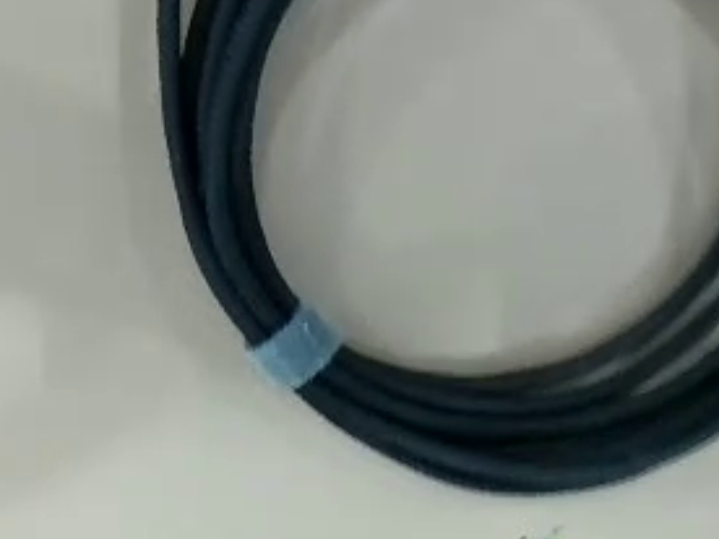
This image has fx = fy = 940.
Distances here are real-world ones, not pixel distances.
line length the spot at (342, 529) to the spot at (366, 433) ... 1.2 inches
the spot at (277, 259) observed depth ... 7.3 inches
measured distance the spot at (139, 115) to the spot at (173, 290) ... 1.4 inches
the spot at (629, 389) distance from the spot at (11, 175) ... 5.3 inches
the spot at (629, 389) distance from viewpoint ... 7.6 inches
